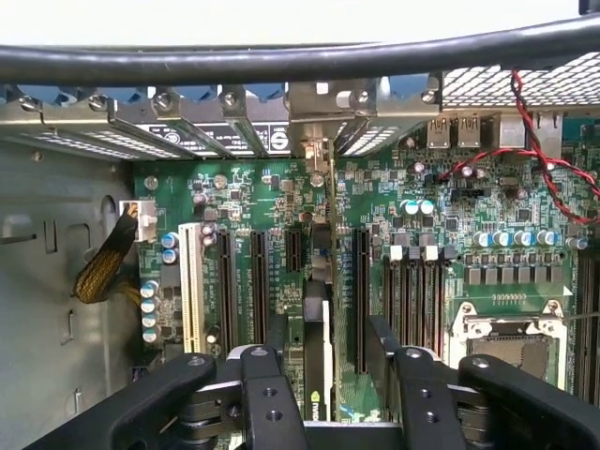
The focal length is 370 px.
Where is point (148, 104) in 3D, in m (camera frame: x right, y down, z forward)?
(-0.046, -0.038, 0.113)

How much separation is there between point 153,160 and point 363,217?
0.131 m

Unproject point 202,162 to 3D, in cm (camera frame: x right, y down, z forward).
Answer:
(-5.9, -4.0, 22.3)

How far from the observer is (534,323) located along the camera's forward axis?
9.12 inches

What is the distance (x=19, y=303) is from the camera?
13.9cm

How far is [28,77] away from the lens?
7.3cm

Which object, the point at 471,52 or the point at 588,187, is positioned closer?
the point at 471,52

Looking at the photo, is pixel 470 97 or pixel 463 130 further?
pixel 463 130

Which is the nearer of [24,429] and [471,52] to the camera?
[471,52]

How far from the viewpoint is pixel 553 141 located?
7.68 inches

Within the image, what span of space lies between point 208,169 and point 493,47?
177 millimetres

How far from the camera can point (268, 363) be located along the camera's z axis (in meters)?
0.102

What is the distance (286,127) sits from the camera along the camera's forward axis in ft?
0.434

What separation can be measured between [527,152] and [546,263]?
0.088 m

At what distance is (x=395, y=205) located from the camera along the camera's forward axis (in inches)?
8.89

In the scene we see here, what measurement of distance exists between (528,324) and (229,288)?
0.620 feet

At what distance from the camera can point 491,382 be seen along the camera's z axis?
0.094 m

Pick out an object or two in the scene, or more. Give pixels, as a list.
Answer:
- gpu (317, 366)
- black cable (300, 61)
